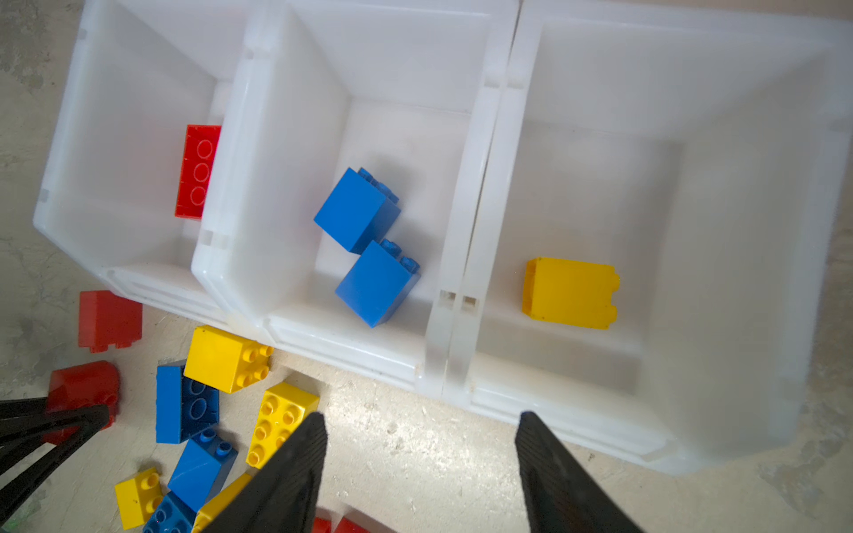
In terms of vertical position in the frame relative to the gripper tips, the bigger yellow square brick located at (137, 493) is further down.
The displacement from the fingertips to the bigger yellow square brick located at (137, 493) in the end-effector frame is 208 mm left, 154 mm down and 66 mm forward.
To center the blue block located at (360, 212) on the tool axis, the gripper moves 35 mm left and 32 mm up.
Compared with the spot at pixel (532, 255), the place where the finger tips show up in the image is lower.
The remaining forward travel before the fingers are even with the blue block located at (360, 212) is 112 mm.
